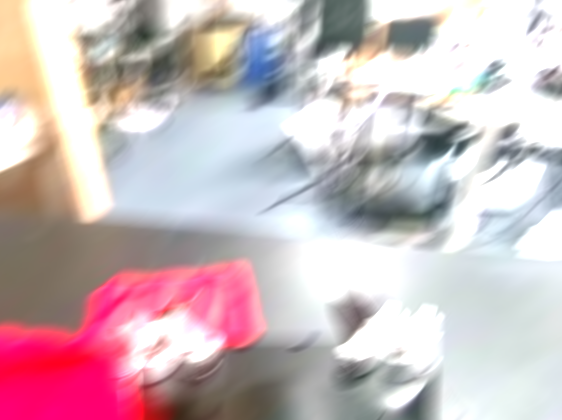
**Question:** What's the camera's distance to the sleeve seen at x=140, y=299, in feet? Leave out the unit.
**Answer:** 1.1

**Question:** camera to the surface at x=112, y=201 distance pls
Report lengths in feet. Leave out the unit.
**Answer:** 8.1

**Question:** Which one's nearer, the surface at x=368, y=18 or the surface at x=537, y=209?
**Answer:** surface at x=368, y=18

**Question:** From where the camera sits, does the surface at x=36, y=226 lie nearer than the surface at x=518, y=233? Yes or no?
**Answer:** yes

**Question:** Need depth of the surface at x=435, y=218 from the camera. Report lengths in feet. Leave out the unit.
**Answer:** 7.2

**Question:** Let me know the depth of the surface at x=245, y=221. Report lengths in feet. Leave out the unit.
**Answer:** 7.3

